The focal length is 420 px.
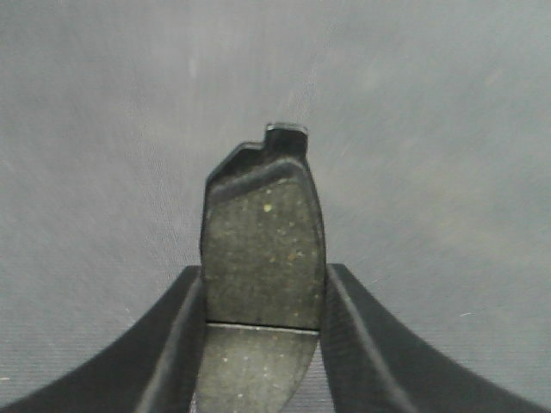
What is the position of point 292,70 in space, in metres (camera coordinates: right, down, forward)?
(0.023, -0.104, 0.379)

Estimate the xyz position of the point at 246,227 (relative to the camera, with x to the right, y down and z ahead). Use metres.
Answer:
(-0.005, 0.011, 0.112)

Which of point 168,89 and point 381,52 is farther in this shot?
point 381,52

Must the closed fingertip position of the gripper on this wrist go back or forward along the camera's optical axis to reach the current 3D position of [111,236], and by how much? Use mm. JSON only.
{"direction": "forward", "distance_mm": 185}

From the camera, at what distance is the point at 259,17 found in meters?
0.398

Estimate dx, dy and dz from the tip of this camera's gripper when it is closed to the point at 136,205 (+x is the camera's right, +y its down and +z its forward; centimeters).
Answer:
(-9.7, -1.7, 19.5)

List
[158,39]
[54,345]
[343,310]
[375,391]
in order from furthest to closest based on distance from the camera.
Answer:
[158,39]
[54,345]
[343,310]
[375,391]

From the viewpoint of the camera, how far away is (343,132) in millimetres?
360

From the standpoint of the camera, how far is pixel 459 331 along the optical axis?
0.310 m

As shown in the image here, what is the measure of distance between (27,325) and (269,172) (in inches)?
9.82

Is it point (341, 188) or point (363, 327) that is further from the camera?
point (341, 188)

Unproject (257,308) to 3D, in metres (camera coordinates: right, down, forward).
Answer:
(-0.002, 0.033, 0.116)

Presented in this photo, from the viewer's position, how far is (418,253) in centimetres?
32.8

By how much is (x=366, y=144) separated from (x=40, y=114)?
26.2 cm

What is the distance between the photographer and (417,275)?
1.054ft

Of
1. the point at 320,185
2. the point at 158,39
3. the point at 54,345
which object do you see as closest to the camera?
the point at 54,345

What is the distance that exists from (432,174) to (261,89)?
0.526 ft

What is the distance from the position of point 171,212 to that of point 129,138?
70 millimetres

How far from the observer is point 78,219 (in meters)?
0.307

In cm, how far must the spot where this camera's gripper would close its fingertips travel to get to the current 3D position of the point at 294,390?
3.1

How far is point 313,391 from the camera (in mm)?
285

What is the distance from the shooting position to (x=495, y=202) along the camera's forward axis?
0.352m

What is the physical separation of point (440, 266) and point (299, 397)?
0.469ft

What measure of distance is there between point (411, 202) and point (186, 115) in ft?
0.642

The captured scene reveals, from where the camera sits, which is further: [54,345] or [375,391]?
[54,345]

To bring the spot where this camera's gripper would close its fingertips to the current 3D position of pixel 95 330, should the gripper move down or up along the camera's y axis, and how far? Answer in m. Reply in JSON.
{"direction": "down", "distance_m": 0.065}

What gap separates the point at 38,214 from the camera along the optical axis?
1.002ft
